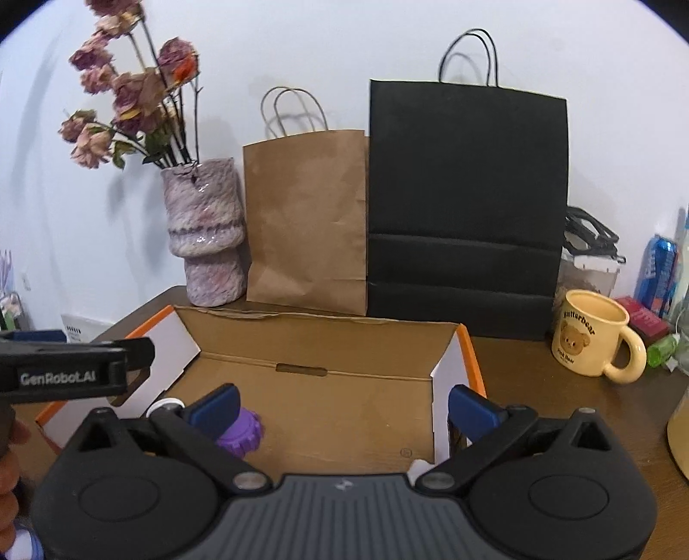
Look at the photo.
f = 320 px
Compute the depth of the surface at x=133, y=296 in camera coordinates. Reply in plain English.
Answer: In this image, the depth of the surface at x=133, y=296 is roughly 0.707m.
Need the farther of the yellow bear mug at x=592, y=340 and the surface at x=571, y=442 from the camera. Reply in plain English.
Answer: Of the yellow bear mug at x=592, y=340 and the surface at x=571, y=442, the more remote from the camera is the yellow bear mug at x=592, y=340.
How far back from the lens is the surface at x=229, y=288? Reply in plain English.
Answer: The range from the camera to the surface at x=229, y=288 is 0.511m.
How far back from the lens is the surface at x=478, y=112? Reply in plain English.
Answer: The range from the camera to the surface at x=478, y=112 is 0.297m.
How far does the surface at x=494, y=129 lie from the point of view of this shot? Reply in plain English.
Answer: Seen from the camera, the surface at x=494, y=129 lies at a depth of 0.299m.
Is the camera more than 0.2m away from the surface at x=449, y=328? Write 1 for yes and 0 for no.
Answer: 1
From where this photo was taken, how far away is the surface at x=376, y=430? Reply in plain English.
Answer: Along the camera's viewing axis, the surface at x=376, y=430 is 0.265m out.
